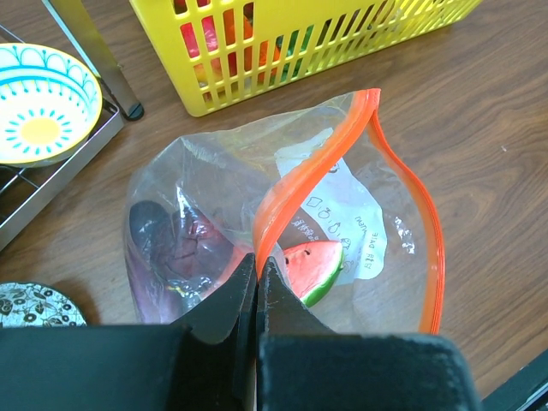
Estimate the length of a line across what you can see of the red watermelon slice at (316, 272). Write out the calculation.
Actual size ≈ 4.5 cm
Edges: (311, 242), (321, 298)
Size in pixels = √((321 - 311)² + (298 - 242)²) = 57 px
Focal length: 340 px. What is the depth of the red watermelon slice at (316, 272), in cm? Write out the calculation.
Distance from the camera = focal length × actual size / size in pixels = 340 × 4.5 / 57 = 26.8 cm
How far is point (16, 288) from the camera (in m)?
0.27
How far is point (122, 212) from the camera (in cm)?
33.7
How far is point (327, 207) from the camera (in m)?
0.25
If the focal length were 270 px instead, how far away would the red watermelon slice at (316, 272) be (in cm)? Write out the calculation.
Distance from the camera = focal length × actual size / size in pixels = 270 × 4.5 / 57 = 21.3 cm
